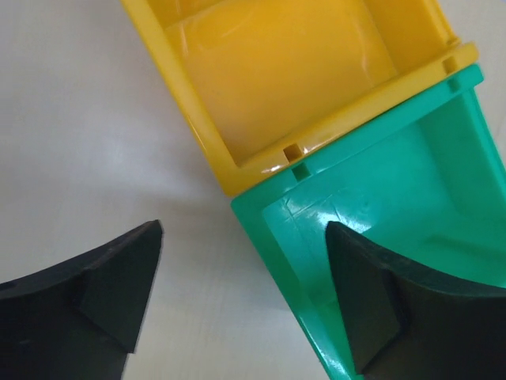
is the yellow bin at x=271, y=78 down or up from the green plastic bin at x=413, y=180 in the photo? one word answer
Up
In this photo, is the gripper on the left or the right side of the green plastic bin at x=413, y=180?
Left
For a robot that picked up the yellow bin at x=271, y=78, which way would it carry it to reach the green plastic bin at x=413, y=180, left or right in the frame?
Right
